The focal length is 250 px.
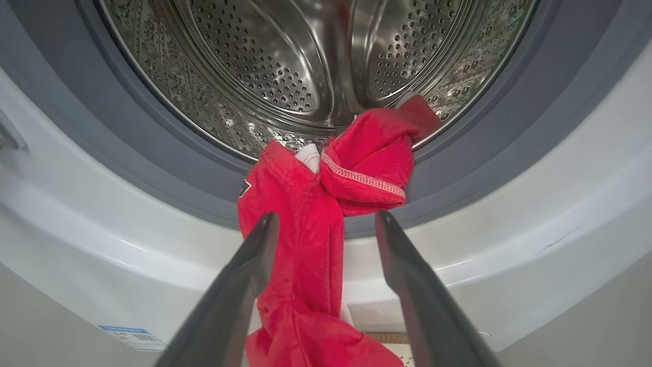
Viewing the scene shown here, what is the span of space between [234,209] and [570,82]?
228mm

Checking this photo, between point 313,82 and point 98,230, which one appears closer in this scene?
point 98,230

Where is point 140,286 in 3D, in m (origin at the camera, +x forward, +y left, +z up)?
(0.232, 0.180, -0.106)

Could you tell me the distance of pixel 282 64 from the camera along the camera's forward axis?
441mm

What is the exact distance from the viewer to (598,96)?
12.1 centimetres

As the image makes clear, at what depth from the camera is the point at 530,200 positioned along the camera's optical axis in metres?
0.18

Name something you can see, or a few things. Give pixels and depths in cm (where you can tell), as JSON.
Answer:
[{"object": "steel drum", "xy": [265, 66], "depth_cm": 43.6}, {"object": "grey rubber ring", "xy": [153, 163]}]

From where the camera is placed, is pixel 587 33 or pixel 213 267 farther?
pixel 213 267

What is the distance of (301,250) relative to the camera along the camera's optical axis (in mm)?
190

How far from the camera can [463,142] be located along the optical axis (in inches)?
7.79

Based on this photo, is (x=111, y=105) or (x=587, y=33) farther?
(x=111, y=105)

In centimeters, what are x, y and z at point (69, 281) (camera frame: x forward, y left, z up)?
(23.1, 25.8, -10.4)

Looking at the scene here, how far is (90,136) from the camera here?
0.474 feet

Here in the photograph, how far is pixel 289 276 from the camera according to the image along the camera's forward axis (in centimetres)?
19.2

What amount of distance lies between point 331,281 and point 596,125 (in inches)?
8.03

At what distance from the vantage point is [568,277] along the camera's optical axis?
21.7 cm

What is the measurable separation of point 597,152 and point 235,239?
26.8cm

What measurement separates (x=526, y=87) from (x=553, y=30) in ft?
0.11
